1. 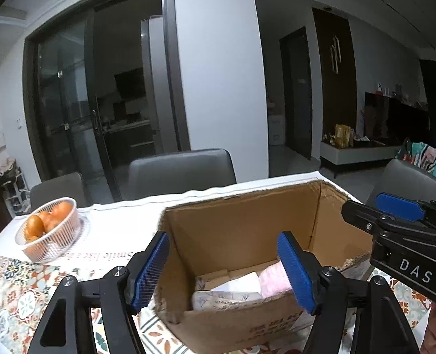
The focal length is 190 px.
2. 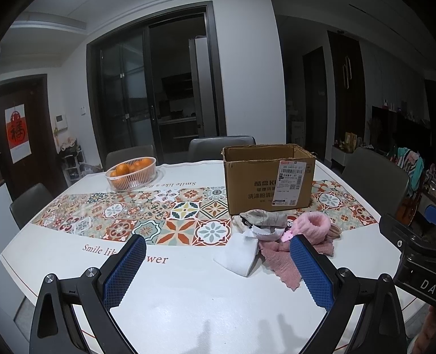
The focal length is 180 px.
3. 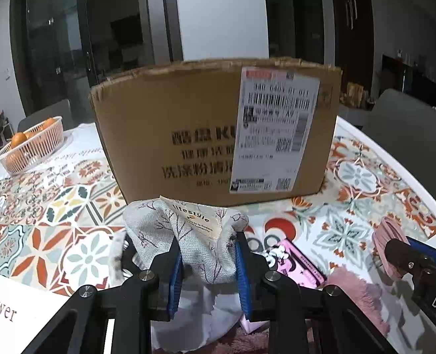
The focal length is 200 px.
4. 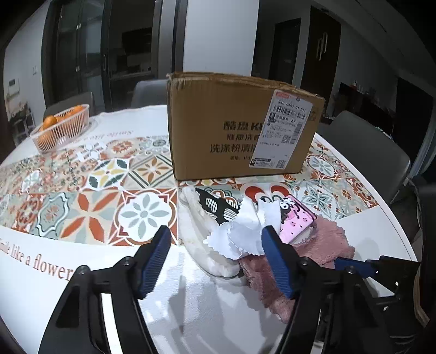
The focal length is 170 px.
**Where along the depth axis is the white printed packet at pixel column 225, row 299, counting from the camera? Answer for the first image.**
21.0 centimeters

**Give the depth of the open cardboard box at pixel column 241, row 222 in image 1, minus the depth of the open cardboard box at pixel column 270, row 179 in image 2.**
-15.7 centimeters

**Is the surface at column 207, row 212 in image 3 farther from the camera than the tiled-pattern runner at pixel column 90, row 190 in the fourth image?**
No

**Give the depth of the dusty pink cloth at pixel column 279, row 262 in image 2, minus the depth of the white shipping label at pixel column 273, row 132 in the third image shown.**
9.5 centimeters

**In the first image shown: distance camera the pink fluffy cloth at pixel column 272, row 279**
22.1 centimeters

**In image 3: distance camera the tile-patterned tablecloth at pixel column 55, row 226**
20.9 centimeters

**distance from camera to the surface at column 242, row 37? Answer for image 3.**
113.2 centimeters

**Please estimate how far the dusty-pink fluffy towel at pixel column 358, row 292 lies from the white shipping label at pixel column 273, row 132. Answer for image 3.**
15.8 centimeters

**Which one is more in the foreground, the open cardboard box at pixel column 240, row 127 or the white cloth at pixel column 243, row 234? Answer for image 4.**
The white cloth

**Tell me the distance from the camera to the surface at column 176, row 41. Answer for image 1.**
104.9 centimeters

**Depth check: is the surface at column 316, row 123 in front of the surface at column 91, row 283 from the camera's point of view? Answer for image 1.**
No

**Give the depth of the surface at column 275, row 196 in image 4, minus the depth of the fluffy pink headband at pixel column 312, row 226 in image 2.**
-3.9 centimeters

